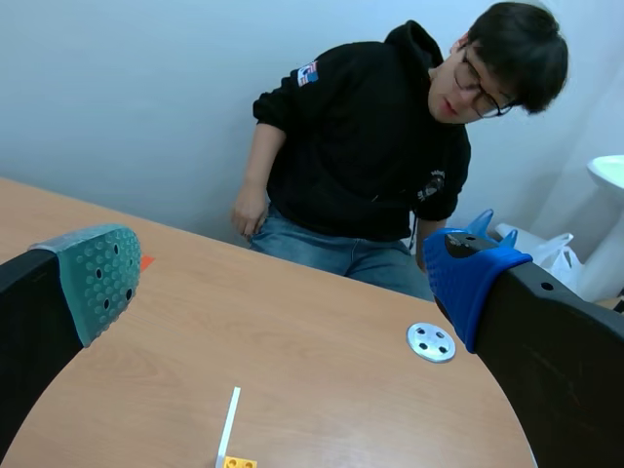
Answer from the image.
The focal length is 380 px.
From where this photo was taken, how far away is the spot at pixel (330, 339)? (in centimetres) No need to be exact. Approx. 55 cm.
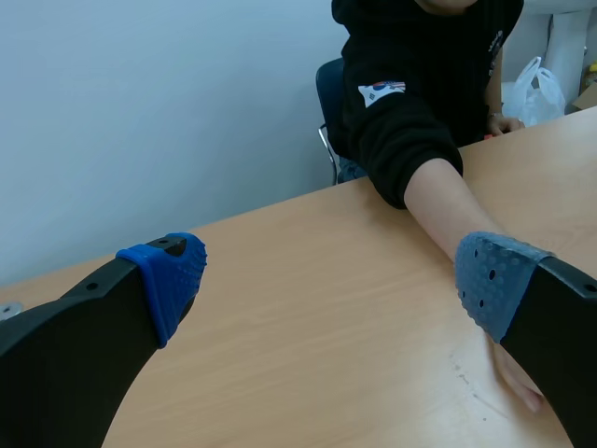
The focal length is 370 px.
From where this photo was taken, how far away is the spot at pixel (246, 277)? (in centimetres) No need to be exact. Approx. 50 cm.
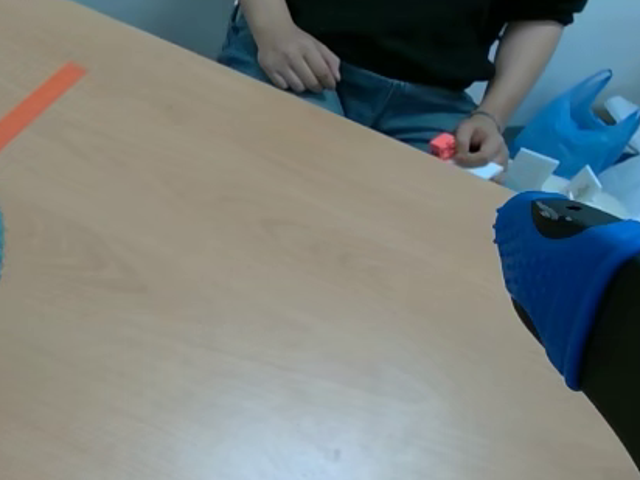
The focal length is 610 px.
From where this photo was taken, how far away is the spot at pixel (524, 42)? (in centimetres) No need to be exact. Approx. 92 cm.
